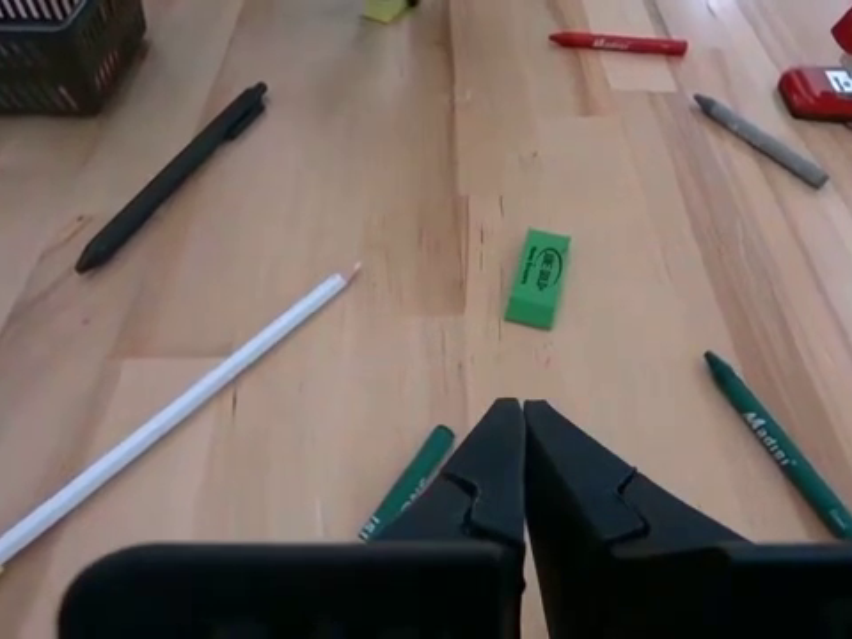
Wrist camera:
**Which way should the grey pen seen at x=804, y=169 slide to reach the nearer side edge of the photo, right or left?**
right

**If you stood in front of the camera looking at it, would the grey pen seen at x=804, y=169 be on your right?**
no

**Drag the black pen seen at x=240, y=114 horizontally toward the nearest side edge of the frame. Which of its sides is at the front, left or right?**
left

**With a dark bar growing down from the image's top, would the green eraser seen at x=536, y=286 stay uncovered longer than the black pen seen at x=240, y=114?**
yes

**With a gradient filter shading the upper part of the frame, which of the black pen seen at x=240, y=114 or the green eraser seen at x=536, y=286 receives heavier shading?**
the black pen

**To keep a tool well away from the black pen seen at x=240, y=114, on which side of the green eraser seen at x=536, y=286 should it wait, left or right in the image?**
right

